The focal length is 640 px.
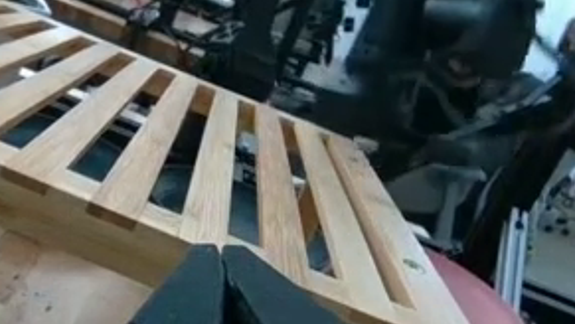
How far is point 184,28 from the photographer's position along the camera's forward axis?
6.425 ft

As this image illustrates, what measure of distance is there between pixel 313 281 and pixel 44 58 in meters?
0.195

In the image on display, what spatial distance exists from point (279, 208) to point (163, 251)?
7.6 cm

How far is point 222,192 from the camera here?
22.8 centimetres

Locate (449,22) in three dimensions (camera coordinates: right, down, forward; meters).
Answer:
(0.120, -0.107, 0.520)

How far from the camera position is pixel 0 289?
1.306 ft

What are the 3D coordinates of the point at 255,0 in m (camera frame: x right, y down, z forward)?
(-0.037, -0.179, 0.717)

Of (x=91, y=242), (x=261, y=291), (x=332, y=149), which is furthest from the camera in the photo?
(x=332, y=149)

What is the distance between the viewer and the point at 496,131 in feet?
2.610

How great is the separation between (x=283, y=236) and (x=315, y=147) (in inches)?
5.86

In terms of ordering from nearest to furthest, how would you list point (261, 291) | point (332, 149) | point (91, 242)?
point (261, 291), point (91, 242), point (332, 149)

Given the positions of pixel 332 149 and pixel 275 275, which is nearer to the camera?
pixel 275 275

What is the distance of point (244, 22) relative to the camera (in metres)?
0.714

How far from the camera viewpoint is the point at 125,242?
17.9cm

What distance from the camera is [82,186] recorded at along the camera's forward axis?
0.183 meters

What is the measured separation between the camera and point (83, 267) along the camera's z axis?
47.3 cm

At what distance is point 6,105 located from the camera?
0.214 meters

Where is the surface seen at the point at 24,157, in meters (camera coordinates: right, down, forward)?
(-0.080, -0.002, 0.184)

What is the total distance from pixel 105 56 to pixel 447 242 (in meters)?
0.636

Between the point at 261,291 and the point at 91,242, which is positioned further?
the point at 91,242

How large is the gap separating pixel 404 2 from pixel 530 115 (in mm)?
303

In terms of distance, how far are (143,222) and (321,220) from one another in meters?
0.095
